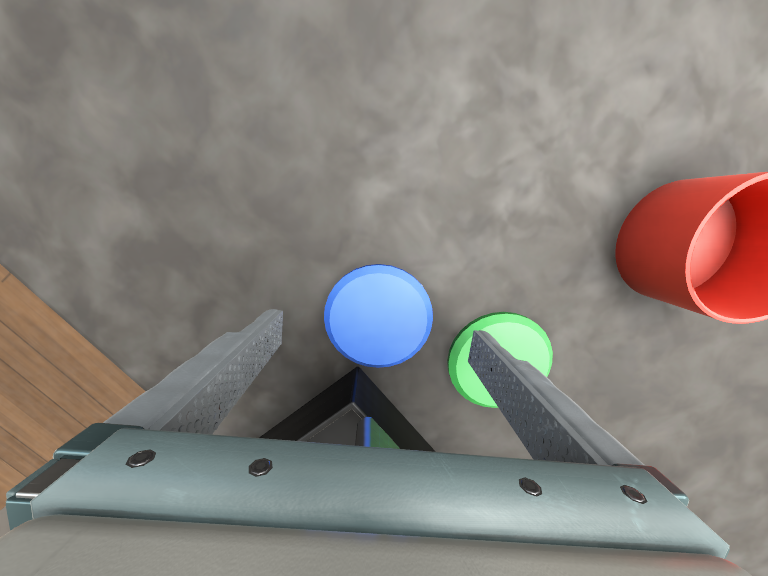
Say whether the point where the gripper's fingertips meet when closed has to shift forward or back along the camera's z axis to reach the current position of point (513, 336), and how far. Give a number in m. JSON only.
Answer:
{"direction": "forward", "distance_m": 0.031}

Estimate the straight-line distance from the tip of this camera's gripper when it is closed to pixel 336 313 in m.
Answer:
0.043

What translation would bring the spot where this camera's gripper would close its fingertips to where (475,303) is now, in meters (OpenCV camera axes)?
(0.077, -0.021, 0.034)

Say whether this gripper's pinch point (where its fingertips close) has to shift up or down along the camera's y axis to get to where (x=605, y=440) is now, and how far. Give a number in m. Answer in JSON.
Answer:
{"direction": "down", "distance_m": 0.019}

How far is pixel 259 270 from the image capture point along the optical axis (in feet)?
0.759

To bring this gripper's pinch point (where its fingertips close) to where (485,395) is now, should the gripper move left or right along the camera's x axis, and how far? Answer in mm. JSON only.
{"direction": "right", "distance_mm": 89}

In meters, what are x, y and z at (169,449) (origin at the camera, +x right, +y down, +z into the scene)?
(-0.046, 0.035, 0.065)

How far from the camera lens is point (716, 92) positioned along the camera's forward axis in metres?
0.203

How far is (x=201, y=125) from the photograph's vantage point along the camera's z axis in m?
0.205

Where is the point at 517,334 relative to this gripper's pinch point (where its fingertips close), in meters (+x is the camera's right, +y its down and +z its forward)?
(0.109, 0.003, 0.031)

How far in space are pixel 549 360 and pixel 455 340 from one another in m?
0.077

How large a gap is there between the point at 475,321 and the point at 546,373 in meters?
0.074

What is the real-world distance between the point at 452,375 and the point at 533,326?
0.075 meters

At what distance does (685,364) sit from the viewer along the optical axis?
0.840 feet

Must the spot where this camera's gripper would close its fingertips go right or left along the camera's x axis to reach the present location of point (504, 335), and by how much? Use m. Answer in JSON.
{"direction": "right", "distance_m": 0.099}

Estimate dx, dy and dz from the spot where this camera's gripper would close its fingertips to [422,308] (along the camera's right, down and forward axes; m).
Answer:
(0.034, -0.018, 0.024)

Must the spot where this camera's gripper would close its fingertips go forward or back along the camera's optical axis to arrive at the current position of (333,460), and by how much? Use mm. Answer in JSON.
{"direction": "back", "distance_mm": 139}

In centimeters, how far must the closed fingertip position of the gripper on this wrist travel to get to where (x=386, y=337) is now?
3.1

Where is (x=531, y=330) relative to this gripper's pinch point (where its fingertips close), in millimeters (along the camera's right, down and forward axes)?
(120, 0, 30)

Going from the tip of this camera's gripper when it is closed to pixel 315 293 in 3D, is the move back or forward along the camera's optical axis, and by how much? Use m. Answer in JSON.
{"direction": "forward", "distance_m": 0.031}
